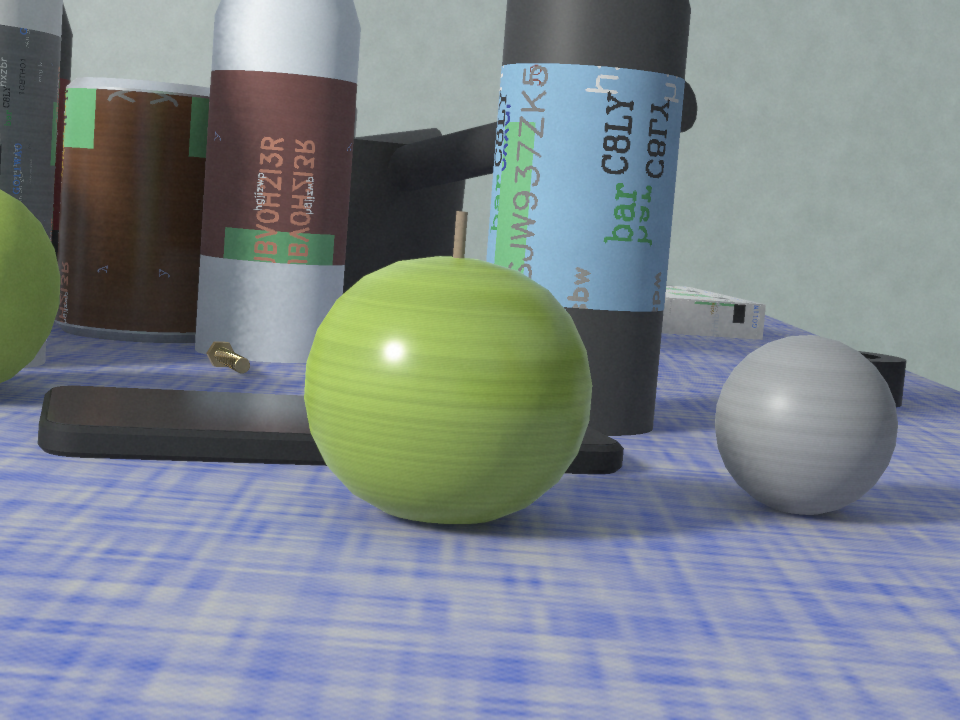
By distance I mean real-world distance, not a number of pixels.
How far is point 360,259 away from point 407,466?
0.417m

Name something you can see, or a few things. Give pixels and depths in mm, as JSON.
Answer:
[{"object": "bolt", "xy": [227, 357], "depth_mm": 566}, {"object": "can", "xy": [131, 209], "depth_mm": 639}]

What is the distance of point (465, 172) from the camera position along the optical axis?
68.8 centimetres

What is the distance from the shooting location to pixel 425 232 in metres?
0.742

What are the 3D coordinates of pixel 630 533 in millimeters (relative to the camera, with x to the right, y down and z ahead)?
(34, 39, 340)

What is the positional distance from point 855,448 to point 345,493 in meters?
0.120

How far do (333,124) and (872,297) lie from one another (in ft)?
11.919

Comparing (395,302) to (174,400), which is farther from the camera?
(174,400)

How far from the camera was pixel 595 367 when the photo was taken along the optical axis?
480 mm

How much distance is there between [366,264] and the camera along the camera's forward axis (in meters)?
0.721

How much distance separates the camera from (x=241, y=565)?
28.4 cm

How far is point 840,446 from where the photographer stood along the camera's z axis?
0.356 meters

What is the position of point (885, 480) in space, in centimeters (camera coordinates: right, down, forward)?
(11.7, 3.5, 44.0)

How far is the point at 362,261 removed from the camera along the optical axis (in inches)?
28.35

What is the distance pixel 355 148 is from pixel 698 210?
337.4cm

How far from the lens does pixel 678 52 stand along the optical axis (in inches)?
19.04

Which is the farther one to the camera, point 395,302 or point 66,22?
point 66,22

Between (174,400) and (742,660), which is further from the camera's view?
(174,400)
